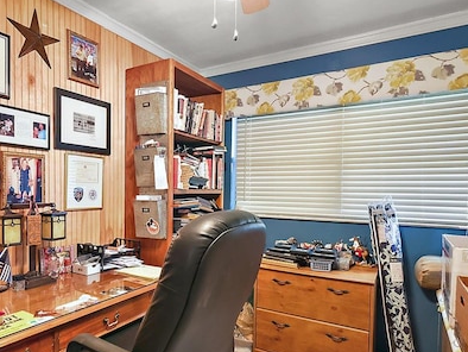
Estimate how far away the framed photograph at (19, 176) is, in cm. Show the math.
Endpoints: (22, 152), (22, 207)
Physical size ≈ 30.3 cm
Size in pixels = 207 − 152 = 55 px
Focal length ≈ 330 px
Distance = focal length × physical size ÷ size in pixels = 330 × 30.3 ÷ 55 = 181.8 cm
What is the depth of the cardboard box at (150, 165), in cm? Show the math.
Endpoints: (150, 146), (151, 188)
Physical size ≈ 30.0 cm
Size in pixels = √((151 − 150)² + (188 − 146)²) = 42 px
Distance = focal length × physical size ÷ size in pixels = 330 × 30.0 ÷ 42 = 235.7 cm
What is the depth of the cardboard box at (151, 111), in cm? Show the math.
Endpoints: (151, 92), (151, 135)
Physical size ≈ 30.0 cm
Size in pixels = 135 − 92 = 43 px
Distance = focal length × physical size ÷ size in pixels = 330 × 30.0 ÷ 43 = 230.2 cm
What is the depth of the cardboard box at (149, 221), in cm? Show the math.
Endpoints: (149, 198), (149, 239)
Physical size ≈ 28.5 cm
Size in pixels = 239 − 198 = 41 px
Distance = focal length × physical size ÷ size in pixels = 330 × 28.5 ÷ 41 = 229.4 cm
